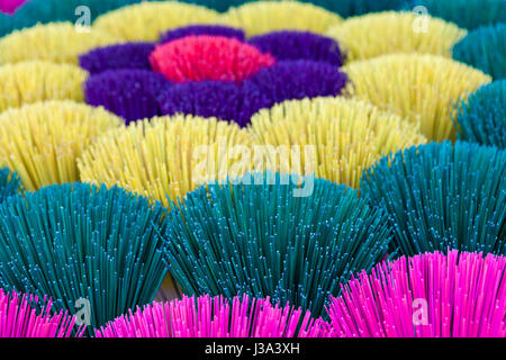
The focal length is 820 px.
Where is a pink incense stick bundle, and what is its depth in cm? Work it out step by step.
Pixel: (215, 320)
Endpoints: (96, 333), (327, 324)
Span in the image = sqrt((327 - 96)^2 + (333 - 324)^2) = 231 px
Physical span: about 27.0 cm
Distance from the camera = focal length * physical span / span in the image = 820 * 27.0 / 231 = 95.8 cm
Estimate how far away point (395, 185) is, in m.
1.178
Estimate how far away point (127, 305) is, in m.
1.115
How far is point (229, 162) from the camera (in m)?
1.281
